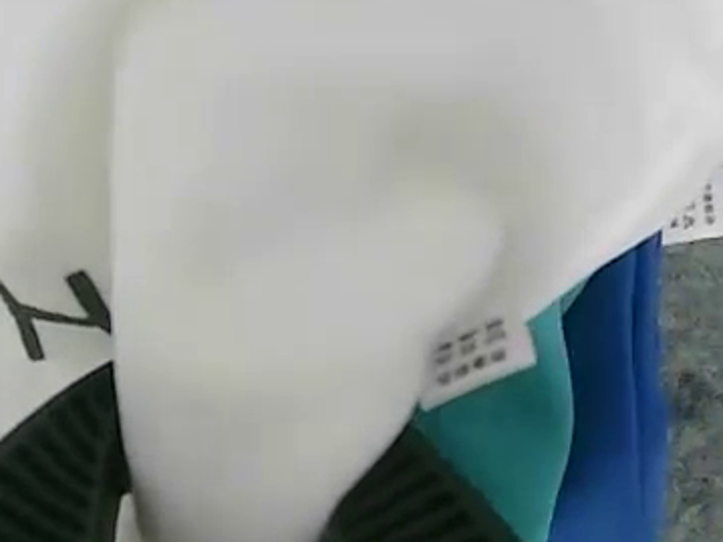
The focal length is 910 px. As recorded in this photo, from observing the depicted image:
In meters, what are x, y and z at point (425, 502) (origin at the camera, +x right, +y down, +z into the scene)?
(0.007, 0.025, 0.101)

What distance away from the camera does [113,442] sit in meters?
0.110

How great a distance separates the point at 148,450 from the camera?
110 mm

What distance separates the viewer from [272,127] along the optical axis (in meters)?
0.111

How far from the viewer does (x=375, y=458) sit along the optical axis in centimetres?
10.9

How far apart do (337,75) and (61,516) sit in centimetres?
6.0

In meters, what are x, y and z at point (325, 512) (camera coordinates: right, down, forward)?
(-0.004, 0.027, 0.104)

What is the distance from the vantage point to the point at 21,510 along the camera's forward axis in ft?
0.307

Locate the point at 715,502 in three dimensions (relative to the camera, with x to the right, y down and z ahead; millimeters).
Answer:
(83, 54, 226)

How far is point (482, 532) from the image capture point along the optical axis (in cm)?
9.7

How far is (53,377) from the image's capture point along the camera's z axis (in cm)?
12.8

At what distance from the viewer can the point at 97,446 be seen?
4.19 inches

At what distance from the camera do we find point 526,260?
0.406 feet
